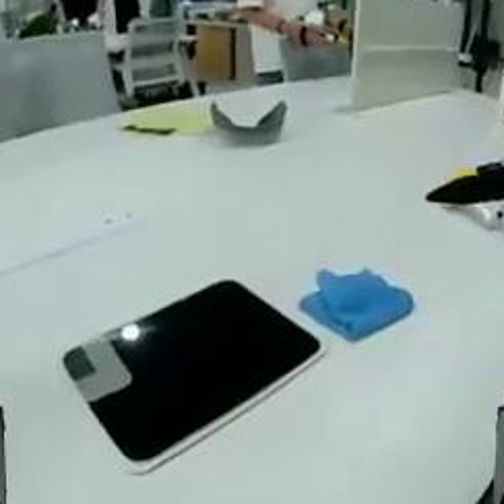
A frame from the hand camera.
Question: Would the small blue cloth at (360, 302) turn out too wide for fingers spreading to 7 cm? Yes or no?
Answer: yes

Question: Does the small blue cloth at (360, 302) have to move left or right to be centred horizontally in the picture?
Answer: left

